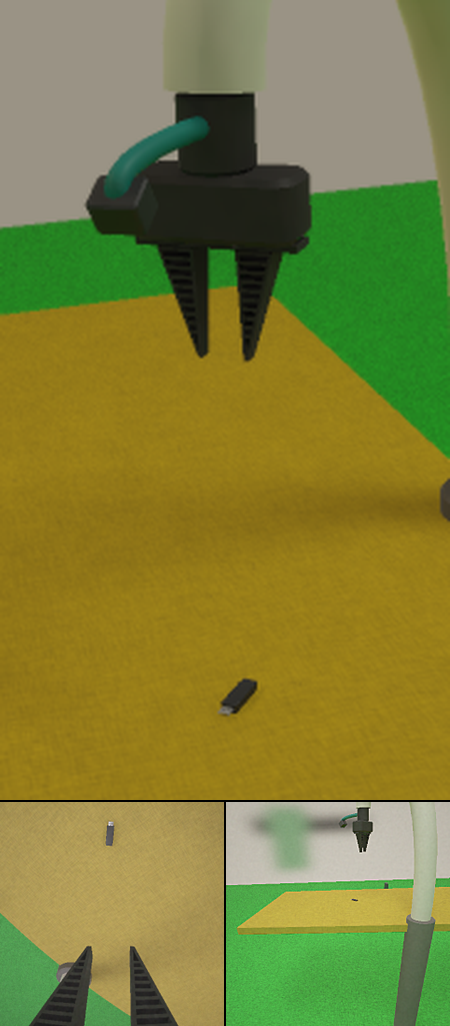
distance the plug at (109, 834) to point (104, 923): 7.2 in
estimated depth of point (188, 940): 17.4 in
true distance point (80, 814) to point (22, 862): 5.5 in
camera range to the plug at (109, 834): 12.7 in
camera-nearest of point (22, 862) and point (91, 1016): point (22, 862)
range to point (193, 857): 13.4 in
distance to point (104, 923) minus distance to point (80, 814): 4.6 in
